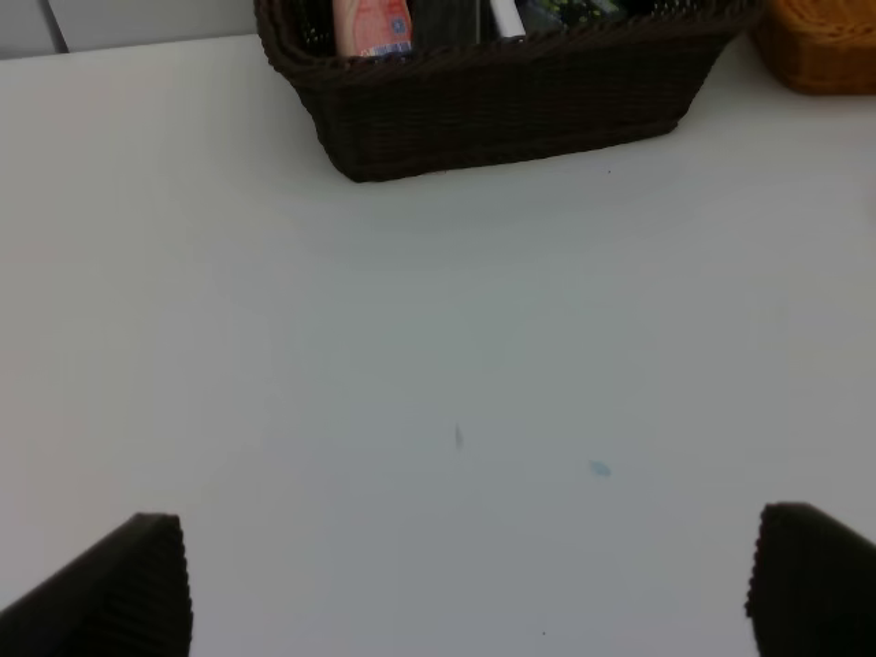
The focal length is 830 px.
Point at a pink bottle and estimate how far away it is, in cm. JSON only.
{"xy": [372, 26], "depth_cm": 48.2}
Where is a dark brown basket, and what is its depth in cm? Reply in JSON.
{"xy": [508, 110], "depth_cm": 47.1}
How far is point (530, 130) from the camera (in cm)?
48.9
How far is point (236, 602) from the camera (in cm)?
34.9
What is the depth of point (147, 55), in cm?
57.2
